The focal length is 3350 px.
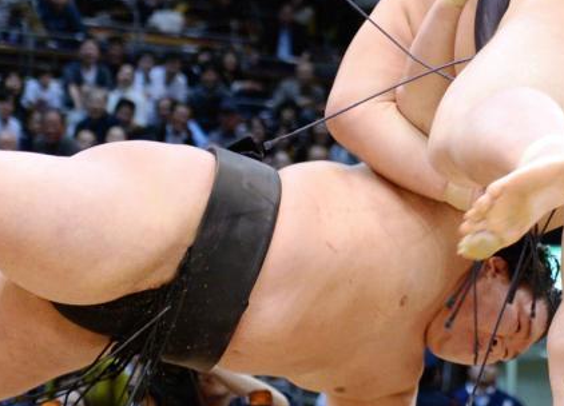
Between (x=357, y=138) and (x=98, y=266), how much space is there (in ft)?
1.94

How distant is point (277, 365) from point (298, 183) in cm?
25

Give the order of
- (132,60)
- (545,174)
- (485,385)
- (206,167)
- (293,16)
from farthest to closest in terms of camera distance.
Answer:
(293,16), (132,60), (485,385), (206,167), (545,174)

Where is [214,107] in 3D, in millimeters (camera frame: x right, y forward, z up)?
(-390, 19367, 552)

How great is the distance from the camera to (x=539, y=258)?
15.5ft

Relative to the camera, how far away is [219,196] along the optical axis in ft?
14.1

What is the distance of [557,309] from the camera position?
14.3 ft

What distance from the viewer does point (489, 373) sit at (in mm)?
11001

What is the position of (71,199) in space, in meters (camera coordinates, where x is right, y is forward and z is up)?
(-0.26, 4.11, 0.00)

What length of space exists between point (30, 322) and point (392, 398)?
0.60 meters

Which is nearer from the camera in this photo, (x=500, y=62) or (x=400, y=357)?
(x=500, y=62)

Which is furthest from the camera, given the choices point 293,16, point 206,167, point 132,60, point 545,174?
point 293,16

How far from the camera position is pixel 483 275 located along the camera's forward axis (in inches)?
182

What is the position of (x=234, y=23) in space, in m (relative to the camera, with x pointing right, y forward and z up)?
(-0.35, 24.41, 1.31)

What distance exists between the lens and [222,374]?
633 cm

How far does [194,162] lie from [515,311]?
54 cm

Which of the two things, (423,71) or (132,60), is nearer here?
(423,71)

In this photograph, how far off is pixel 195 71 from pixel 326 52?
3.65 metres

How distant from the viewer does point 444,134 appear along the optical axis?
3811 mm

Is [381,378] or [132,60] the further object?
[132,60]

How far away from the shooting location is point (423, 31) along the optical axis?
4573 millimetres

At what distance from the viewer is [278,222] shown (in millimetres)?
4371

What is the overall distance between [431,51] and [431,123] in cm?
10
